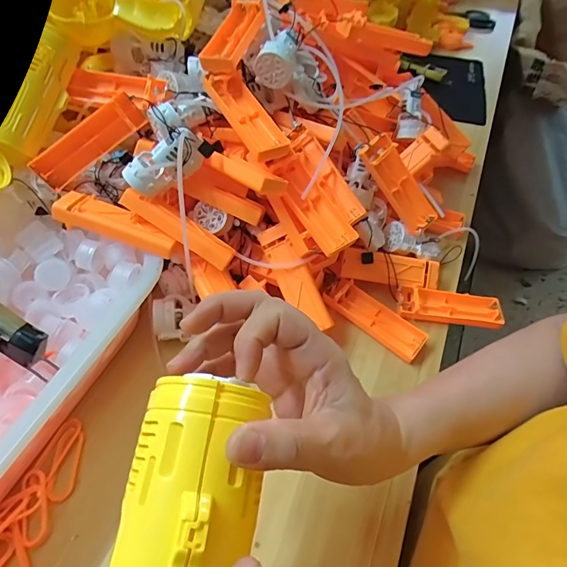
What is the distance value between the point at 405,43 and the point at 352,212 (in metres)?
0.22

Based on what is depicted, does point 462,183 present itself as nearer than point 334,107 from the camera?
No

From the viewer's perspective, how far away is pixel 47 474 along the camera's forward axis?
33.8 cm

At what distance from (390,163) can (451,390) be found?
22.7 centimetres

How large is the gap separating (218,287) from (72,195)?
156 mm

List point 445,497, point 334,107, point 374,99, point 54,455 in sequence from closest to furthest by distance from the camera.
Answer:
1. point 445,497
2. point 54,455
3. point 334,107
4. point 374,99

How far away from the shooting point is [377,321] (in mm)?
421

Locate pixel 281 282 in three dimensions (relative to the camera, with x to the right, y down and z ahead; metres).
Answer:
(-0.001, -0.001, 0.389)

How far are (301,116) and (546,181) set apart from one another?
990mm

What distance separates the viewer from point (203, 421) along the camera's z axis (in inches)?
7.13

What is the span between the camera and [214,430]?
0.596 ft

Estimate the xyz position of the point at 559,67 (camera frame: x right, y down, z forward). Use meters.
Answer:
(0.609, -0.478, 0.880)

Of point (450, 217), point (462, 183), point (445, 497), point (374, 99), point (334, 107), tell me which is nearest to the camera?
point (445, 497)

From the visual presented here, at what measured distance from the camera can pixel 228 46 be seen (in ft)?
1.32

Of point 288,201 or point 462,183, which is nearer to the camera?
point 288,201

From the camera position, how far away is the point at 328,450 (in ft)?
0.63

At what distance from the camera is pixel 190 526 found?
159 mm

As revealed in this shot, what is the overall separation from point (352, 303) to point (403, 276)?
0.201ft

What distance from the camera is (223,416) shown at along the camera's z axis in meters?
0.18

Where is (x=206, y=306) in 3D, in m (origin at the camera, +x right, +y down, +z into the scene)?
(-0.043, 0.013, 0.233)

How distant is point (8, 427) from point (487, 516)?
31.9 cm

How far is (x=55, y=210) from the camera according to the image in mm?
360
